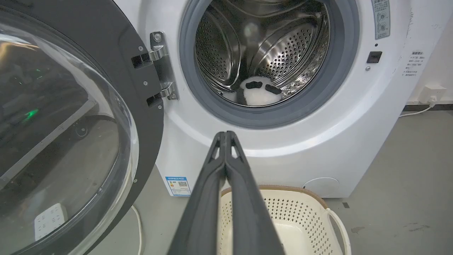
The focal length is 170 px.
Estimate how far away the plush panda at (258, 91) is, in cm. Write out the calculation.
True size ≈ 9.8 cm
Edge pixels: (244, 96), (274, 86)
Apparent size = √((274 − 244)² + (96 − 86)²) = 32 px
Depth = focal length × true size / apparent size = 170 × 9.8 / 32 = 52.1 cm
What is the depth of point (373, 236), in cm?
48.7
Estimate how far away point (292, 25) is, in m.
0.576
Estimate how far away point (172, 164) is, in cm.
51.2
